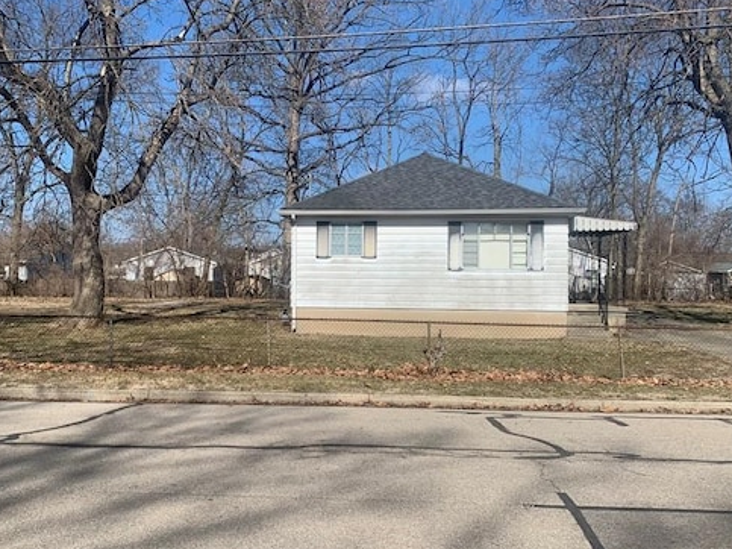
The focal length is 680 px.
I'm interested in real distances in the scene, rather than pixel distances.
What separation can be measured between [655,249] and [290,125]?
37625 millimetres

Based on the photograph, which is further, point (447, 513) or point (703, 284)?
point (703, 284)

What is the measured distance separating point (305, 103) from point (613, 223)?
49.8 ft

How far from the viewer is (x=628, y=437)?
8125 millimetres

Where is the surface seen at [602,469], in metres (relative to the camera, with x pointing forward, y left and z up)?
(6.61, -2.25, -1.86)

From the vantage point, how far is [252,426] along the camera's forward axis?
831cm

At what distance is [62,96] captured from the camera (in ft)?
55.0

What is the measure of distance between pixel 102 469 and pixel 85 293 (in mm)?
14892

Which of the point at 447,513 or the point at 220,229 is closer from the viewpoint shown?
the point at 447,513

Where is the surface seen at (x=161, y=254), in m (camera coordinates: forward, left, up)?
(52.93, 16.05, 1.61)

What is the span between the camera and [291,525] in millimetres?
4872

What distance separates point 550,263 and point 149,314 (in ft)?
51.3

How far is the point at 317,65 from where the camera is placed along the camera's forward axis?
30.9 metres

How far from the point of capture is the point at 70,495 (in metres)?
5.41

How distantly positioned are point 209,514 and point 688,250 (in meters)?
61.9

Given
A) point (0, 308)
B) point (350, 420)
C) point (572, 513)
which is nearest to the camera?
point (572, 513)

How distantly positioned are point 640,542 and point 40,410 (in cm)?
765

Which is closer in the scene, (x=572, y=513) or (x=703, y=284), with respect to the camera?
(x=572, y=513)

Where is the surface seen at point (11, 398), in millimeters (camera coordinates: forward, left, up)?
(10034, 5330, -1855)

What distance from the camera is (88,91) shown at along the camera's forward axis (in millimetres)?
17186

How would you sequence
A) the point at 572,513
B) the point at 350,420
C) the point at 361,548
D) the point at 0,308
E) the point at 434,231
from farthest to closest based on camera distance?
the point at 0,308 > the point at 434,231 > the point at 350,420 > the point at 572,513 > the point at 361,548

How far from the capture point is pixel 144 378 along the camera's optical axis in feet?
37.4

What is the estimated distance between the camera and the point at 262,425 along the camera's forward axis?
8412mm
